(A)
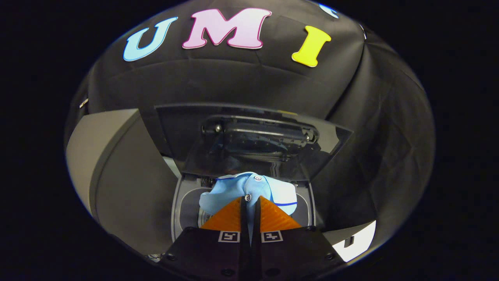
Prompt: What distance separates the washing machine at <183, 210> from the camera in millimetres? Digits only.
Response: 215

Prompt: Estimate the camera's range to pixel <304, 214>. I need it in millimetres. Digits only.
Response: 277

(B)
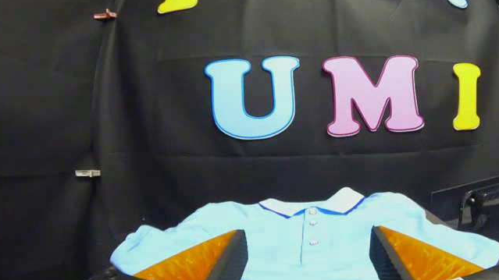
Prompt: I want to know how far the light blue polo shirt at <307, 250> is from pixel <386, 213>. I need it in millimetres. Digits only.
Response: 121

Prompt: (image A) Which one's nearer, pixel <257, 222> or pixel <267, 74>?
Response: pixel <257, 222>

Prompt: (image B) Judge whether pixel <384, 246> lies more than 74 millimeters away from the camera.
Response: yes

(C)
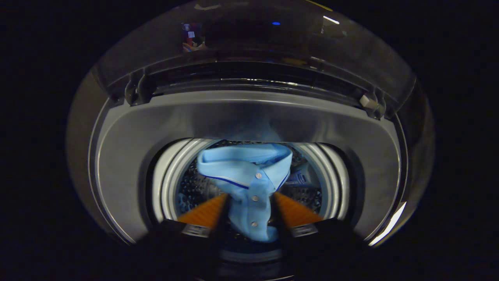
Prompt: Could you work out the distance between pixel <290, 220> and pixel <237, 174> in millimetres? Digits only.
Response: 81

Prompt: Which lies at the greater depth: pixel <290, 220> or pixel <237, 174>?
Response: pixel <237, 174>

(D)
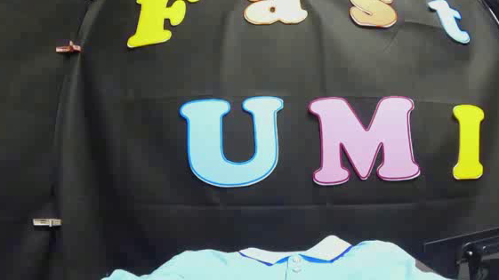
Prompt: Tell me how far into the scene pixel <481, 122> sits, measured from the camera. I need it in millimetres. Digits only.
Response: 794

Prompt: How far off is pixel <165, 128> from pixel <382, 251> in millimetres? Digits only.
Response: 726

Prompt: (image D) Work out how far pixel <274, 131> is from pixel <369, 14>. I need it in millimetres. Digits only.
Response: 626

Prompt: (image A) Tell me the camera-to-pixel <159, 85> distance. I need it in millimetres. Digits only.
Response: 442

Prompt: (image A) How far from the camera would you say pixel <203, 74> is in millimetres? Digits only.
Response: 473

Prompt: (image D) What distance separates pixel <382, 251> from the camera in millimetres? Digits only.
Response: 307

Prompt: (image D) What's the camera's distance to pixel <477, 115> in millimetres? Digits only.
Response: 800

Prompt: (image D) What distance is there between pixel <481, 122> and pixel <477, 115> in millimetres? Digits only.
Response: 39

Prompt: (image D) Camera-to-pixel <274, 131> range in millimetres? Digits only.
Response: 851

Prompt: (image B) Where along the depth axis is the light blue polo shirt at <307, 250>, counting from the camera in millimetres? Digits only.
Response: 231

